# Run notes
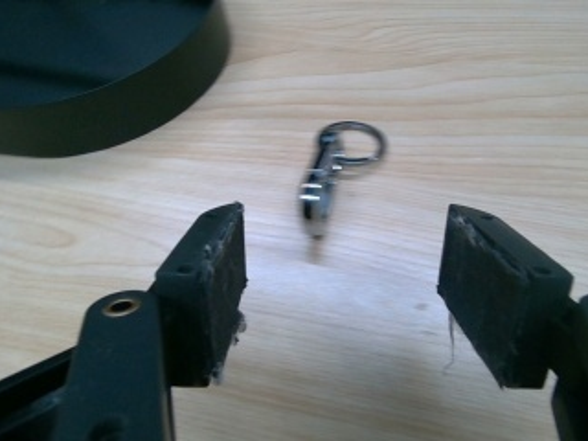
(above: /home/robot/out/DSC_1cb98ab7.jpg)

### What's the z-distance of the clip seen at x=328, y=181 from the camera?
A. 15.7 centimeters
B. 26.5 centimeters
A.

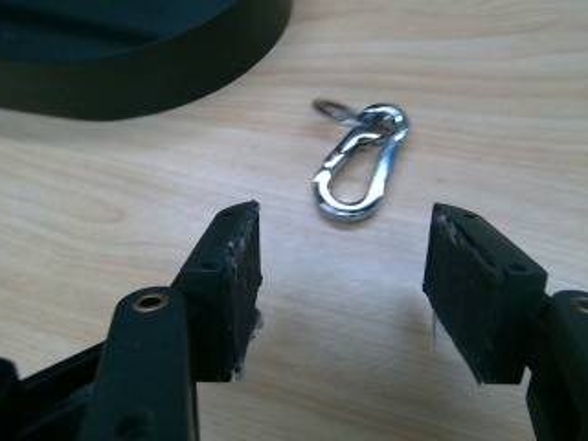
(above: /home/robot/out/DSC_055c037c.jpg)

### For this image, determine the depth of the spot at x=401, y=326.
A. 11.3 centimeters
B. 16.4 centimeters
A.

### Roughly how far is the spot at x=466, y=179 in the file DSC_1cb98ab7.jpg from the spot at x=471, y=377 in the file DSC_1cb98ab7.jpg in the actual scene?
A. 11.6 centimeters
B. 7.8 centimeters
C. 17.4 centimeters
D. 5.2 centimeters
B.

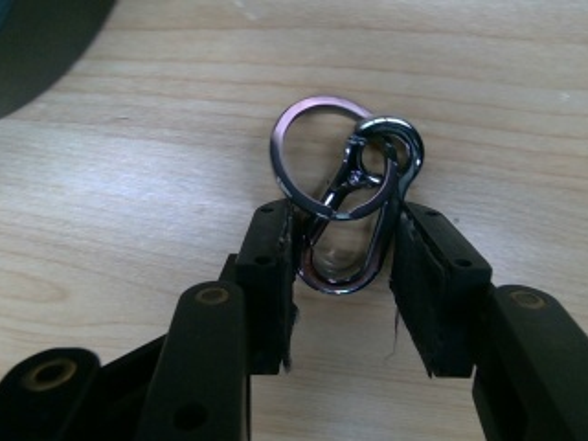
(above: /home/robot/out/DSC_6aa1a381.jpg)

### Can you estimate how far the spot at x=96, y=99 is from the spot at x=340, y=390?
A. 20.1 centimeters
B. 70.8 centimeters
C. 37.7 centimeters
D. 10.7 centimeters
D.

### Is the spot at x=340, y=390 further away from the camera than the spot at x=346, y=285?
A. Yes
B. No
A.

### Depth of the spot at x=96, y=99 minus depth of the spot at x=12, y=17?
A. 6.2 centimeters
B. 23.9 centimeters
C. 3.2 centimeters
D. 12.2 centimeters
C.

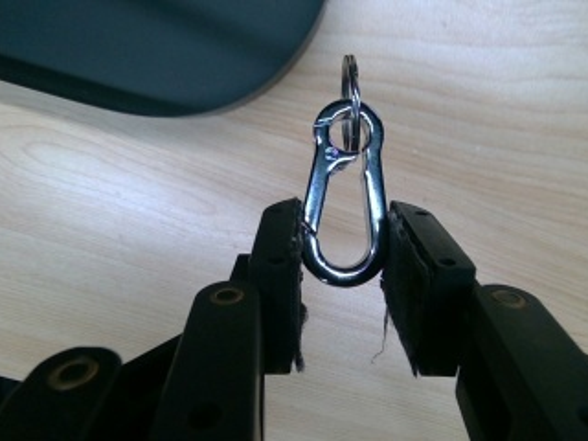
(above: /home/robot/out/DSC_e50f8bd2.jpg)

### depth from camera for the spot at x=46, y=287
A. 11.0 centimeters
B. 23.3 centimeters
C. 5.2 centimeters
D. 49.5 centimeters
B.

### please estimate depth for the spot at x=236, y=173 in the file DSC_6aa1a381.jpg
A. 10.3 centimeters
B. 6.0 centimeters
A.

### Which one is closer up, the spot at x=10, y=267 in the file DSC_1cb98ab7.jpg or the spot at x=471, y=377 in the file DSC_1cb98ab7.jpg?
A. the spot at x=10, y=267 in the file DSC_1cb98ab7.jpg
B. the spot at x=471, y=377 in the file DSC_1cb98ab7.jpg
B.

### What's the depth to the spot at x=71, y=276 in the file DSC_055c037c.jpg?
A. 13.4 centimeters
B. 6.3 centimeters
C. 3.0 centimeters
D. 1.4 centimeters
A.

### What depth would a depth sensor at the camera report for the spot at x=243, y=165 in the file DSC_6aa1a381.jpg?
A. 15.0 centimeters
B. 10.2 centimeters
B.

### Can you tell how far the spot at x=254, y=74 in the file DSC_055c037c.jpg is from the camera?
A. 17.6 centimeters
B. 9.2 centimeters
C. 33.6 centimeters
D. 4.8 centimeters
A.

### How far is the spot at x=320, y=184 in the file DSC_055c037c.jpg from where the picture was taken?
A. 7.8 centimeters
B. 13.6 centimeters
B.

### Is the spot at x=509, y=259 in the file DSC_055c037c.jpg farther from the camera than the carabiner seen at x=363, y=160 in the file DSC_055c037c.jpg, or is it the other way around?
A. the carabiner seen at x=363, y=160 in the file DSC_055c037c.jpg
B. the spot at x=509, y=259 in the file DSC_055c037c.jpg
A.

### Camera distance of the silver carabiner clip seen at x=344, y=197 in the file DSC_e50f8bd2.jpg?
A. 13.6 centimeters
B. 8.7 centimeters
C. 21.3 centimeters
C.

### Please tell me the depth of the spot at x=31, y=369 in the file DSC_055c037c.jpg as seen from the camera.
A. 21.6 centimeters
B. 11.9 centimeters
B.

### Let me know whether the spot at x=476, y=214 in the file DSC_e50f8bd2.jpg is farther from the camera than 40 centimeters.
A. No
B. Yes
A.

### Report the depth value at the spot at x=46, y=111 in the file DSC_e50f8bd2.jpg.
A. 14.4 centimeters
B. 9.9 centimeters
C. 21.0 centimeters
C.

